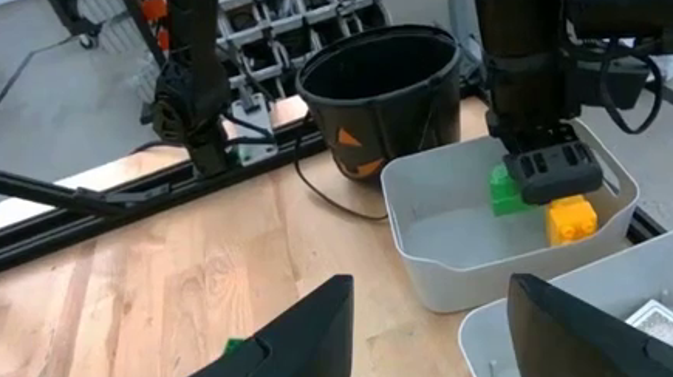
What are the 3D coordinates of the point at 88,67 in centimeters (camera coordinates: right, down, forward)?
(-177.1, -87.1, 379.7)

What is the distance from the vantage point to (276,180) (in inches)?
25.90

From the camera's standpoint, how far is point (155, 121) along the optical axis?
24.47 inches

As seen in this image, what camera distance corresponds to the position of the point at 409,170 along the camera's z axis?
49.0 centimetres

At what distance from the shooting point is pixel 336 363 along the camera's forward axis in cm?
8.3

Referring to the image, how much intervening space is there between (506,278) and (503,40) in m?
0.184

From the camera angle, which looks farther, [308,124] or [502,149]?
[308,124]

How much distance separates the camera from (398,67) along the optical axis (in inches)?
23.66

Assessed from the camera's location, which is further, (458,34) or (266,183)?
(458,34)

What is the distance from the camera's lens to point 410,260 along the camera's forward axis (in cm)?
39.3

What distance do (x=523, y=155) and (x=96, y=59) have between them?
4.106 metres

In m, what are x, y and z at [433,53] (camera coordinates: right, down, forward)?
(0.111, -0.152, 0.563)

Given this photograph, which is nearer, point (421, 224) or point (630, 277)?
point (630, 277)

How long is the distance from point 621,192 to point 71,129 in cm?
318.3

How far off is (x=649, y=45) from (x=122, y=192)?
0.625 meters

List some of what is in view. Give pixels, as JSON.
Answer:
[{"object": "green block", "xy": [506, 187]}]

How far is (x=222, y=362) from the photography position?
67 millimetres

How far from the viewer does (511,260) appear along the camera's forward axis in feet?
1.243
